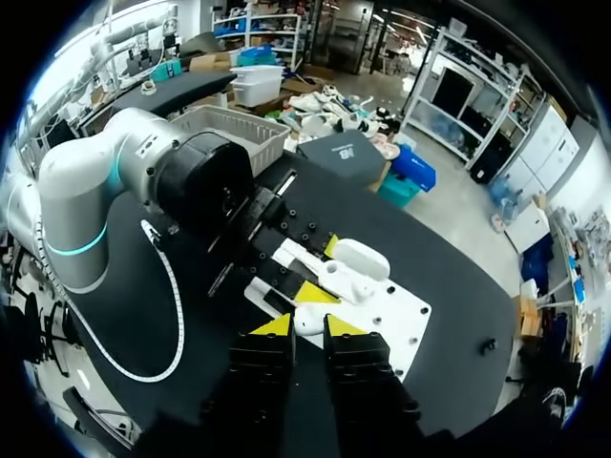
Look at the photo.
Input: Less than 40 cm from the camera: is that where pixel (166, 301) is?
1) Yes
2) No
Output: 1
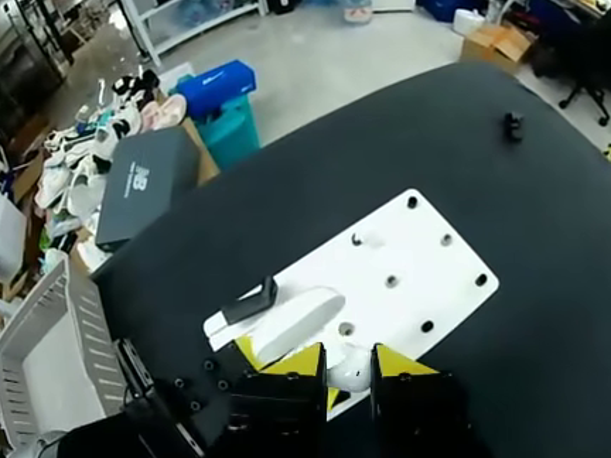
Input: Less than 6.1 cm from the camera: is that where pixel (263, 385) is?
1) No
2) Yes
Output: 1
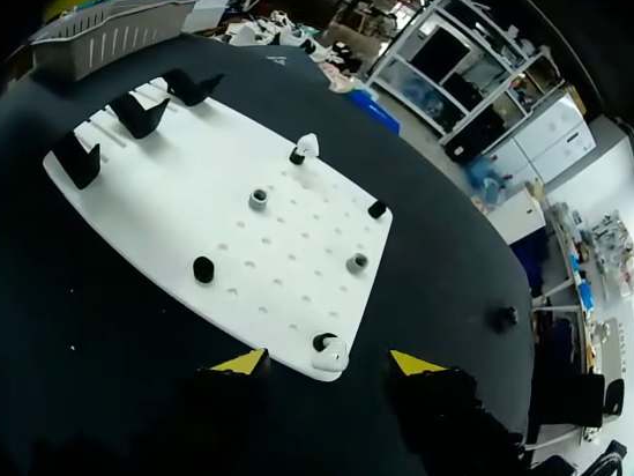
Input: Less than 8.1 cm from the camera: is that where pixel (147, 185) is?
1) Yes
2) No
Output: 2
